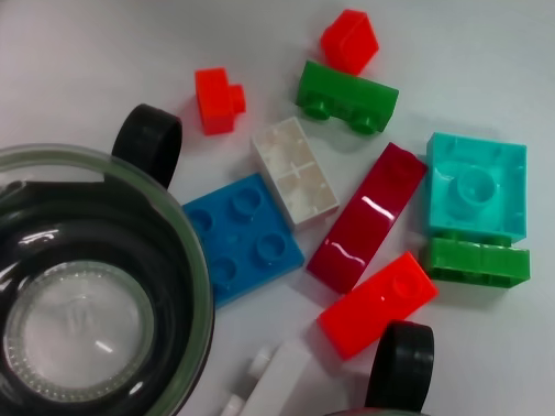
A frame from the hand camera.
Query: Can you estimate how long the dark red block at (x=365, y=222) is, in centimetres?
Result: 4.9 centimetres
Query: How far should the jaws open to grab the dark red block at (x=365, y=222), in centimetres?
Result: 1.5 centimetres
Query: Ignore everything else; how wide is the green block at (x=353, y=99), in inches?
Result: 0.6 inches
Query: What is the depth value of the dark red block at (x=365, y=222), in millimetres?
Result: 205 millimetres
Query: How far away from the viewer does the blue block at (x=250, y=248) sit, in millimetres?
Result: 196 millimetres
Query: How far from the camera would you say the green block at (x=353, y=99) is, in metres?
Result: 0.211 metres
